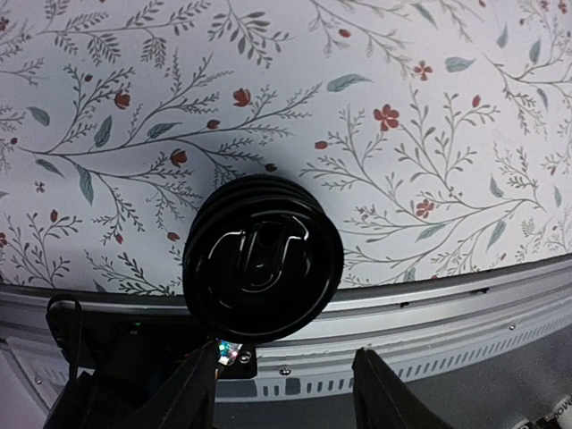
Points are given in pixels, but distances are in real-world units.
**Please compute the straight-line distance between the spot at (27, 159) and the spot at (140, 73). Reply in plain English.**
Straight-line distance, the spot at (27, 159) to the spot at (140, 73): 11.8 cm.

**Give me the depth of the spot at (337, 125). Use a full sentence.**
Measured from the camera, the spot at (337, 125) is 19.4 cm away.

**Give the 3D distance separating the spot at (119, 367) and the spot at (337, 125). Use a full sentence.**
distance from the spot at (119, 367) to the spot at (337, 125) is roughly 22.7 cm

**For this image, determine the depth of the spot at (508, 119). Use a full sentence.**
The distance between the lens and the spot at (508, 119) is 20.2 cm.

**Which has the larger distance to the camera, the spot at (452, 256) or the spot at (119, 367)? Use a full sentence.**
For the spot at (452, 256) versus the spot at (119, 367), the deeper object is the spot at (452, 256).

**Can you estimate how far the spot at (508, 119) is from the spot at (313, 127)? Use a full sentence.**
From the spot at (313, 127) to the spot at (508, 119) it is 17.4 cm.

